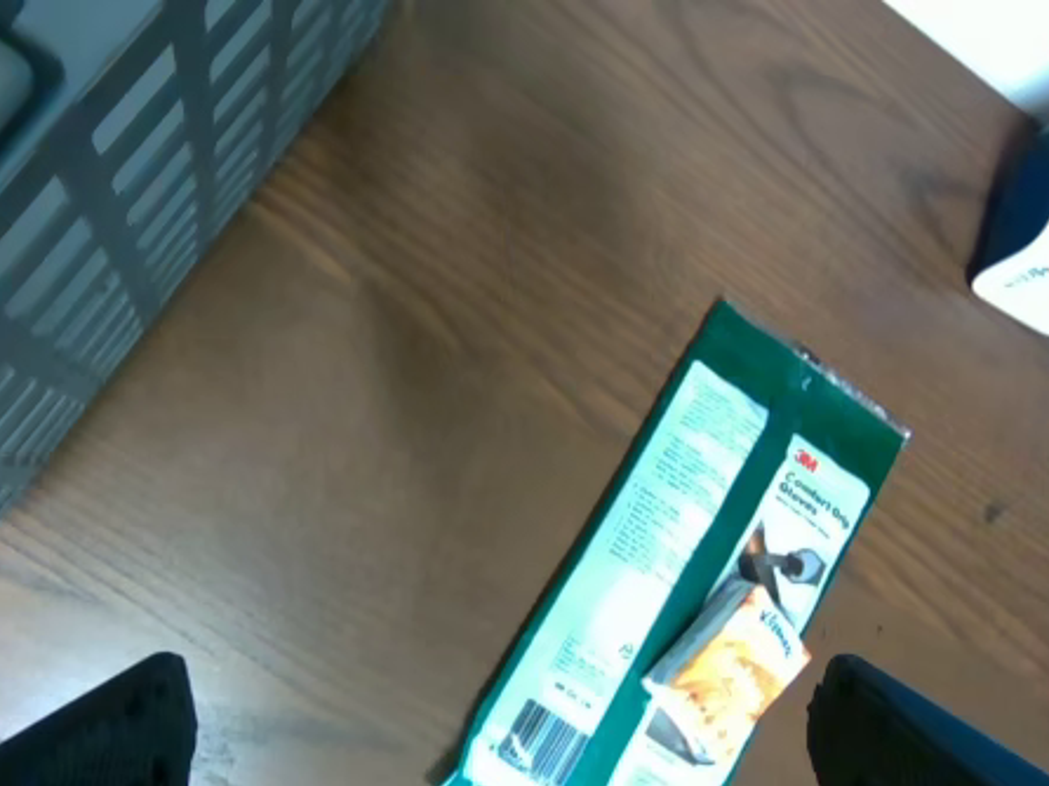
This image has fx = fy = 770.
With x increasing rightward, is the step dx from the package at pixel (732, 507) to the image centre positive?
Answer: no
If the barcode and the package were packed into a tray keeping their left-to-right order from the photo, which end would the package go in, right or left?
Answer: right
